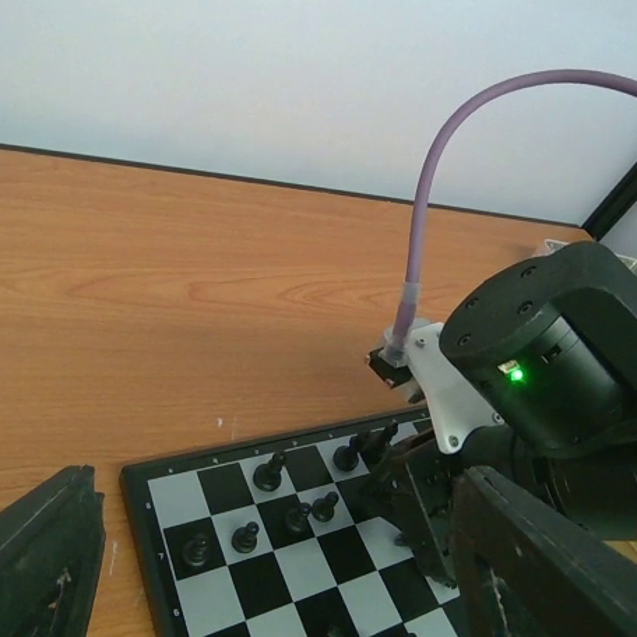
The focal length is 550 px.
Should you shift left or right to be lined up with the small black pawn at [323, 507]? That's right.
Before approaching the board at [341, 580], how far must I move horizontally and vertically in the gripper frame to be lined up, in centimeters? Shift 4.1 centimeters to the right and 22.8 centimeters down.
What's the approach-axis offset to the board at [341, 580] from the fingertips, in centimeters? About 16.5 centimeters.
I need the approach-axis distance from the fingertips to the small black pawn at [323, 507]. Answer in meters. Roughly 0.203 meters ahead of the tips.
